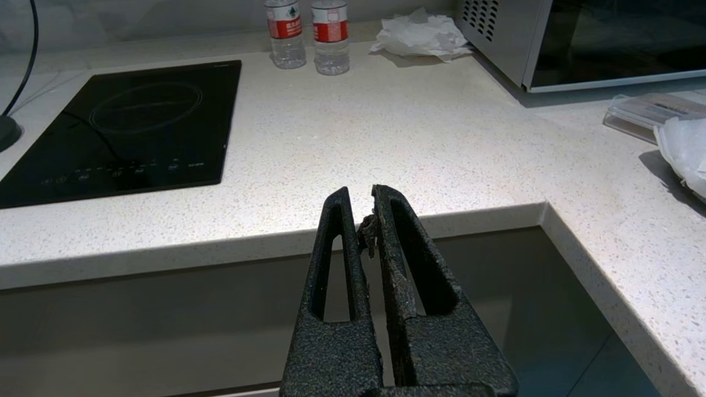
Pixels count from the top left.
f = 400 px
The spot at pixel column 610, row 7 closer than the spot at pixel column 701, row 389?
no

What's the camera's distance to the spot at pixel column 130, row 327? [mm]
552

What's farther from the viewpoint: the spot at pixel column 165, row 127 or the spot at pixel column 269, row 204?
spot at pixel column 165, row 127

